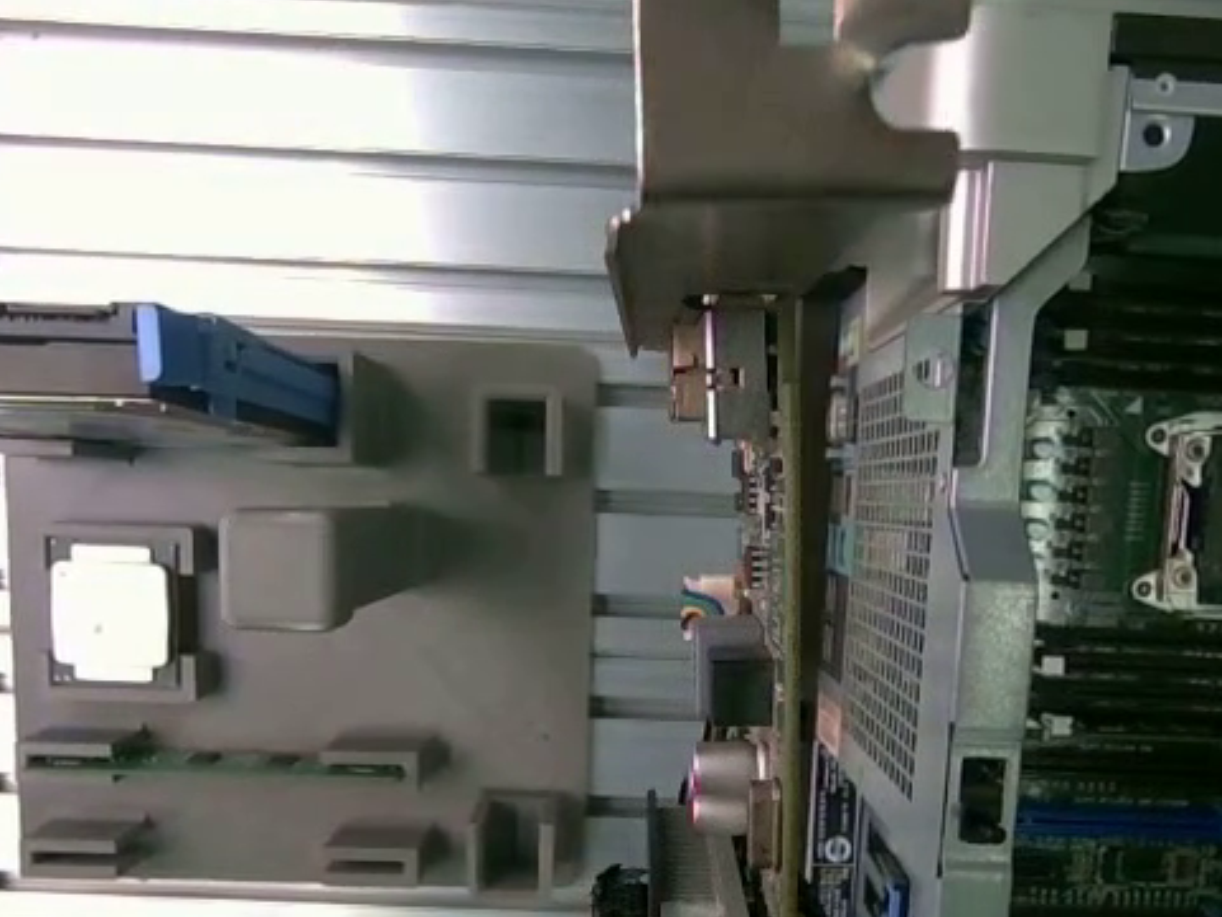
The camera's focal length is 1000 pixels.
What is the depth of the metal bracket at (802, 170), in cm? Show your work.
Real size ≈ 2.7 cm
Edges: (641, 170), (956, 170)
Size in the image = 956 - 641 = 315 px
Depth = focal length · real size / size in the image = 1000 · 2.7 / 315 = 8.6 cm
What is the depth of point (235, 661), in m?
0.38
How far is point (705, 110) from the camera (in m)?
0.08
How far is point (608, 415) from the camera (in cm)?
37.7
